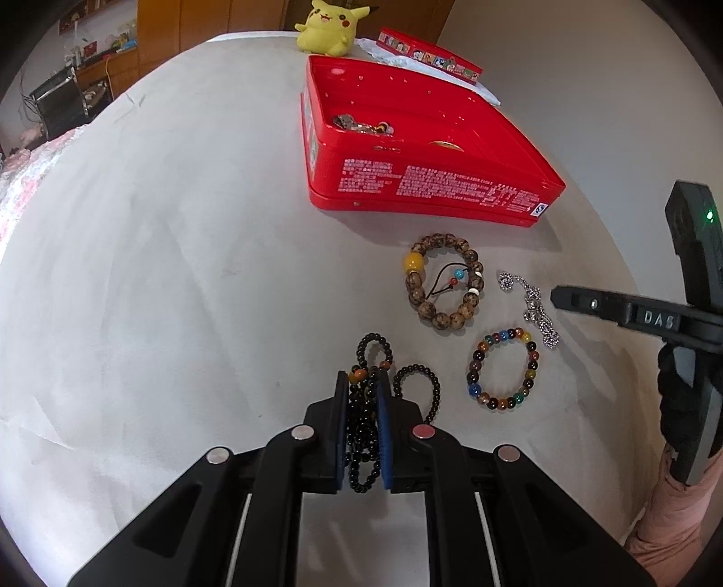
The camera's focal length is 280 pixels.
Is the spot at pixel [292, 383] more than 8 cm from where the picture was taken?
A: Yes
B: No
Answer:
A
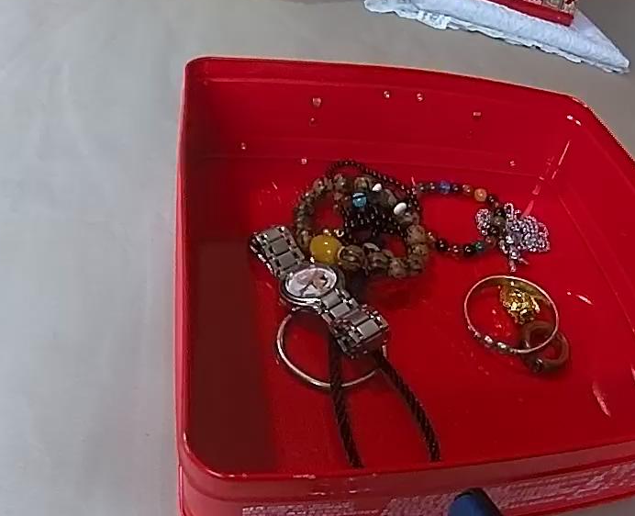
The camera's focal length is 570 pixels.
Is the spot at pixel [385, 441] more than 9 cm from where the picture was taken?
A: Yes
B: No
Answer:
A
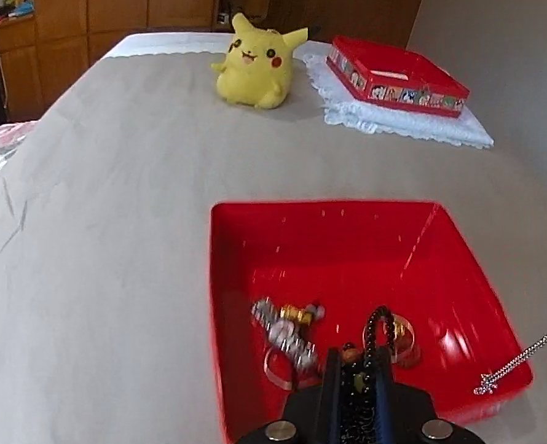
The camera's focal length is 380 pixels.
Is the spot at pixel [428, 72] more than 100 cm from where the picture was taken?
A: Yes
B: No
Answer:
B
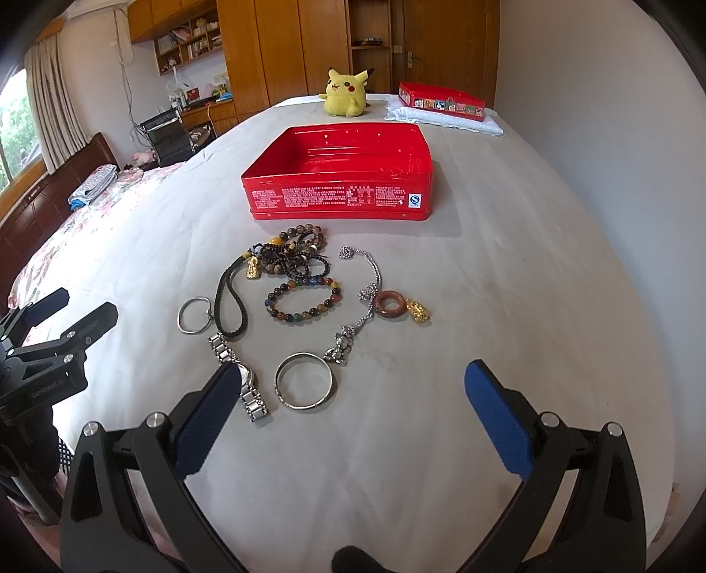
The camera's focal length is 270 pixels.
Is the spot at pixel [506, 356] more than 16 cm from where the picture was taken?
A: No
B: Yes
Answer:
B
